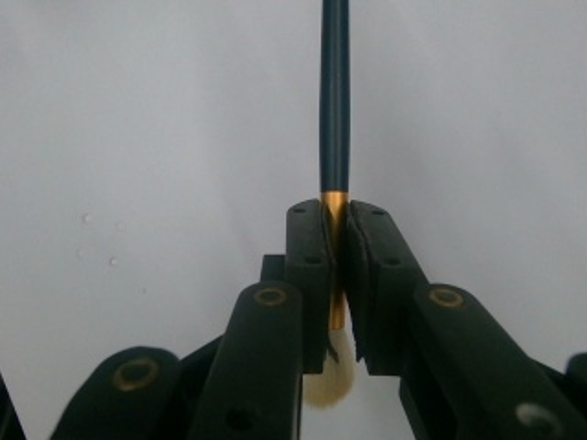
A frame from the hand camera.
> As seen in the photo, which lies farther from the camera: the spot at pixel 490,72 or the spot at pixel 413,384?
the spot at pixel 490,72
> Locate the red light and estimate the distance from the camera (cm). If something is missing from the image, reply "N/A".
N/A
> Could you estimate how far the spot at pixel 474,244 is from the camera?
16 cm
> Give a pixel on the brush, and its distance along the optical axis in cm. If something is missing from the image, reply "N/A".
334,101, 9 cm
